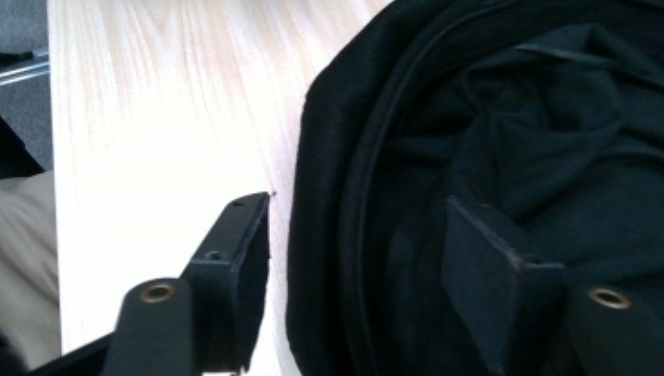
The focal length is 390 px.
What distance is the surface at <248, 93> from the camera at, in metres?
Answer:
0.210 metres.
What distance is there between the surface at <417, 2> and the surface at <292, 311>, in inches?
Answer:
5.0 inches.
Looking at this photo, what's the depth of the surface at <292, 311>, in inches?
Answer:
5.5 inches.
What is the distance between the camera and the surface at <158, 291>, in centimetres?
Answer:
6.6 centimetres.
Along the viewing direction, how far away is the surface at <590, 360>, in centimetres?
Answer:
5.5 centimetres.
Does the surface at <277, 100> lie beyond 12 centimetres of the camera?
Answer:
Yes.
